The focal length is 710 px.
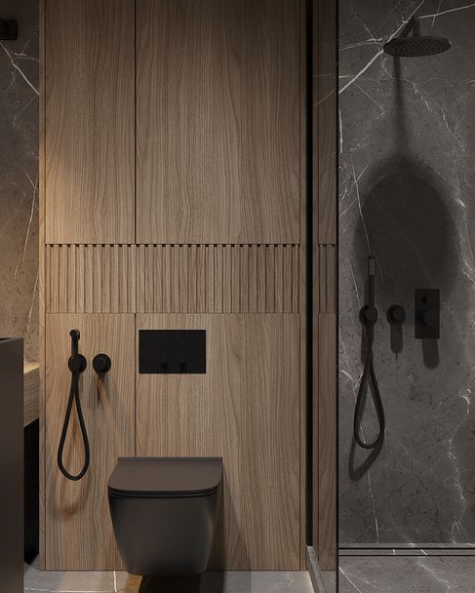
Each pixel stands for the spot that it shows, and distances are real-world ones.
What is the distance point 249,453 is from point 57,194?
1.16 meters

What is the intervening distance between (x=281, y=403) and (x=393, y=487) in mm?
583

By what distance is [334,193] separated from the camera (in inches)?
79.6

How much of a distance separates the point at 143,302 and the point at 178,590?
1.00 meters

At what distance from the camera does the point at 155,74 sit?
2.57 metres

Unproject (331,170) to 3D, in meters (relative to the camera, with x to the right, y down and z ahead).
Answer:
(0.27, -0.37, 2.07)

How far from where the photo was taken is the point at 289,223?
2.59 metres

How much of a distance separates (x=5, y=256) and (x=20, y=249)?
69 mm

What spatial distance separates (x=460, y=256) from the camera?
9.01 feet

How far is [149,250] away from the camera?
2587mm

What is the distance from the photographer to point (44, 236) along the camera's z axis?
8.47ft

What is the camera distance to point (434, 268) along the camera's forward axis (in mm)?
2751

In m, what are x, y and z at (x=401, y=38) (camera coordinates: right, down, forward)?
(0.62, -0.98, 2.71)

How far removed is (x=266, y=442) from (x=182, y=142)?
112 centimetres

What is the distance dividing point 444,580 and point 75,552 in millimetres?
1300

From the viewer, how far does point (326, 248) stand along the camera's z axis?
7.16 feet

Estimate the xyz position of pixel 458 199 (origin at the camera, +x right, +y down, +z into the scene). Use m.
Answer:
(0.85, -0.37, 2.75)

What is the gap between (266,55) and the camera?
2.58 metres
